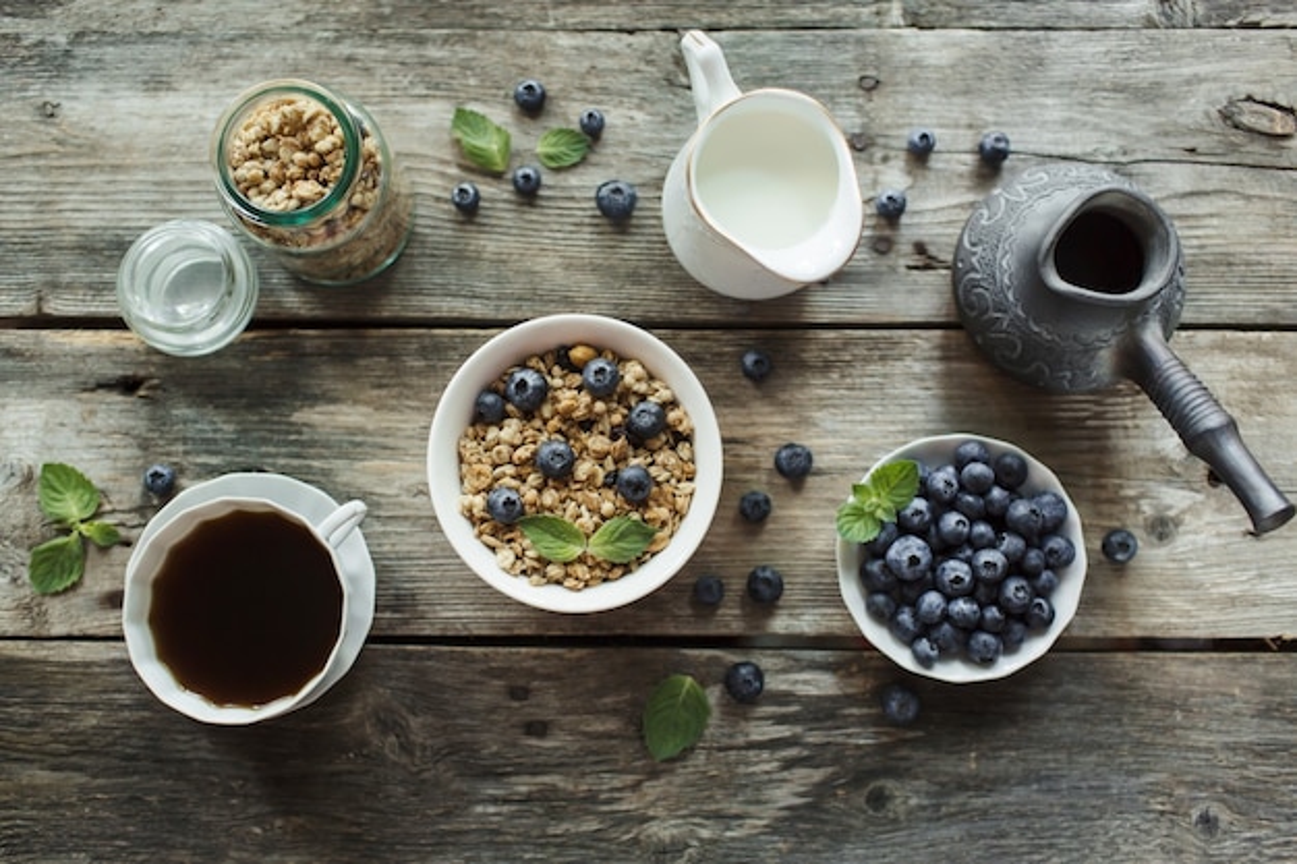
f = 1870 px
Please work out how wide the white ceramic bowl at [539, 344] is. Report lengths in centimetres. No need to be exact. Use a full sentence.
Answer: The real-world width of the white ceramic bowl at [539, 344] is close to 12 cm.
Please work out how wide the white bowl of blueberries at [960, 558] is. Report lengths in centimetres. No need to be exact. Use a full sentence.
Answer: The real-world width of the white bowl of blueberries at [960, 558] is close to 11 cm.
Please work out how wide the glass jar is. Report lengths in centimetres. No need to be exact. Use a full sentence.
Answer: The real-world width of the glass jar is close to 7 cm.
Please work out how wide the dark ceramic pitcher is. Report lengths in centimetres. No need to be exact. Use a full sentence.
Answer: The real-world width of the dark ceramic pitcher is close to 9 cm.
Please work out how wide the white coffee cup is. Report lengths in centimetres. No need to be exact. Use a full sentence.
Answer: The real-world width of the white coffee cup is close to 9 cm.
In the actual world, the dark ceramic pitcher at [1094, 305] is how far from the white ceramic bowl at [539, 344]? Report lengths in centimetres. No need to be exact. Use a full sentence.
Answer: The vector from the dark ceramic pitcher at [1094, 305] to the white ceramic bowl at [539, 344] has a length of 23 cm.
